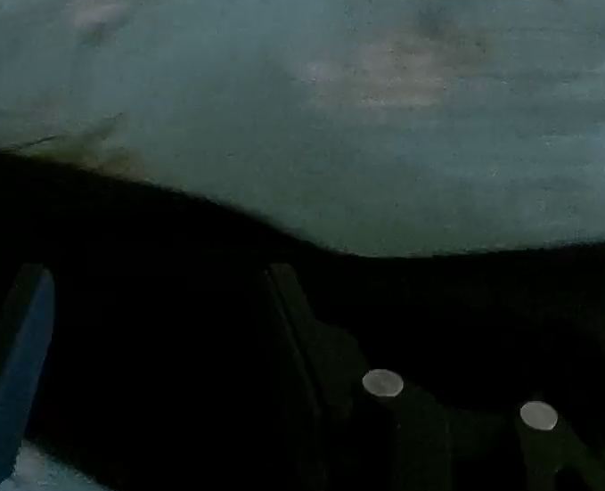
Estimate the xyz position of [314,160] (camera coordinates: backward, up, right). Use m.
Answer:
(-0.236, 0.036, 0.006)

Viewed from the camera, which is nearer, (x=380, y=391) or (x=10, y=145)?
(x=380, y=391)

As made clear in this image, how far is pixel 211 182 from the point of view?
23.6cm

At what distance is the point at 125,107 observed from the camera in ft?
0.835

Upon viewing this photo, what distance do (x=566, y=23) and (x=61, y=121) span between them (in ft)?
0.818

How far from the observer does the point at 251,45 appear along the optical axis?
26.0 cm

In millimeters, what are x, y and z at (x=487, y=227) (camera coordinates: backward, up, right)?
(-202, 4, 71)

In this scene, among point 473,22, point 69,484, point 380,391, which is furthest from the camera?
point 473,22

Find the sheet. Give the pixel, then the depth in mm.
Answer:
(426, 83), 232 mm

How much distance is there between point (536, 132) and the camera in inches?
7.97

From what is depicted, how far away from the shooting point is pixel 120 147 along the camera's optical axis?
0.246 meters

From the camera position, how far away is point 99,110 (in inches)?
10.06

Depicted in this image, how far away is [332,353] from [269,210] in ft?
0.451

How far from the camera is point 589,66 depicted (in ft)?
0.668

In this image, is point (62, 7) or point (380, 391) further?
point (62, 7)

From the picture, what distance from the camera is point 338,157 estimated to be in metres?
0.235

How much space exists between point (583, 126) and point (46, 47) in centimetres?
27.7
